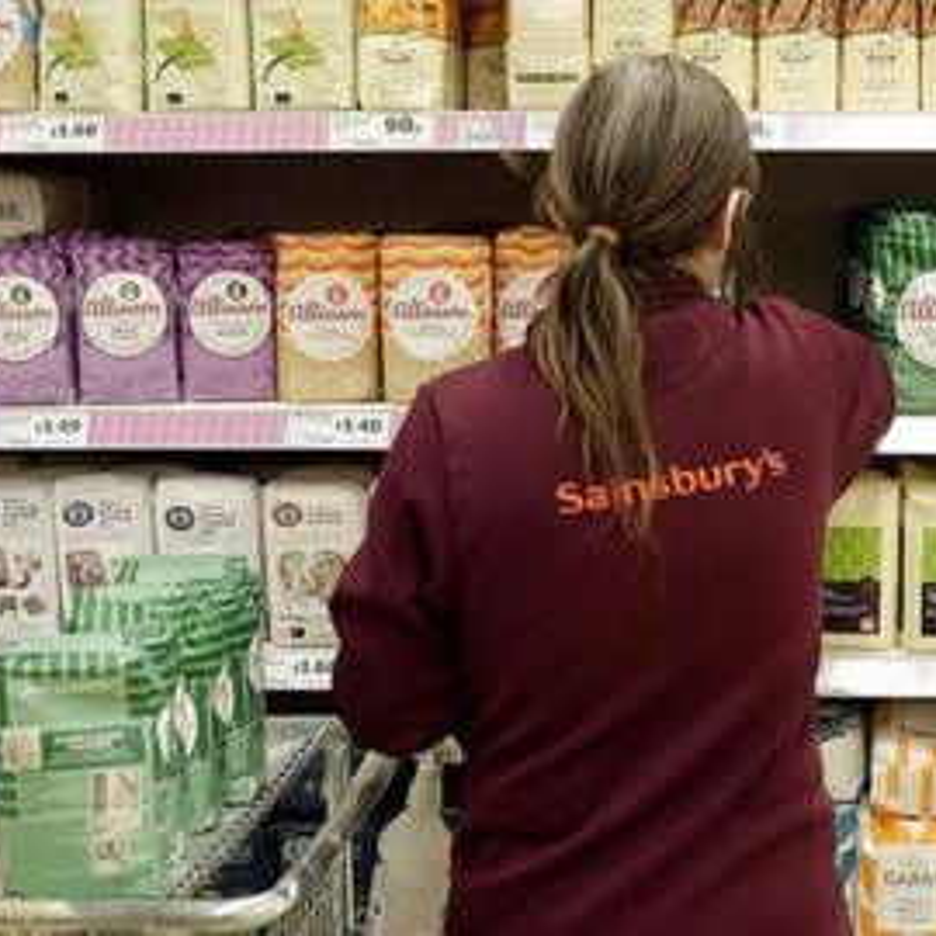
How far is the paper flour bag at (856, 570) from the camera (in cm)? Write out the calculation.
Edge pixels: (862, 474), (859, 650)
True span ≈ 23.6 cm
Apparent span = sqrt((862 - 859)^2 + (650 - 474)^2) = 176 px
Focal length ≈ 1790 px
Depth = focal length * true span / apparent span = 1790 * 23.6 / 176 = 240.0 cm
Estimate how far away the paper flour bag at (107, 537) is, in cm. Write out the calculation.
Edge pixels: (68, 473), (68, 614)
True span ≈ 19.4 cm
Apparent span = 614 - 473 = 141 px
Depth = focal length * true span / apparent span = 1790 * 19.4 / 141 = 246.3 cm
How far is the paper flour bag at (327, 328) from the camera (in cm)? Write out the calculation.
Edge pixels: (326, 231), (328, 402)
True span ≈ 22.9 cm
Apparent span = sqrt((328 - 326)^2 + (402 - 231)^2) = 171 px
Depth = focal length * true span / apparent span = 1790 * 22.9 / 171 = 239.7 cm
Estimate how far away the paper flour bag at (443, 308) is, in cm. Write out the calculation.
Edge pixels: (405, 233), (405, 403)
True span ≈ 22.6 cm
Apparent span = 403 - 233 = 170 px
Depth = focal length * true span / apparent span = 1790 * 22.6 / 170 = 238.0 cm
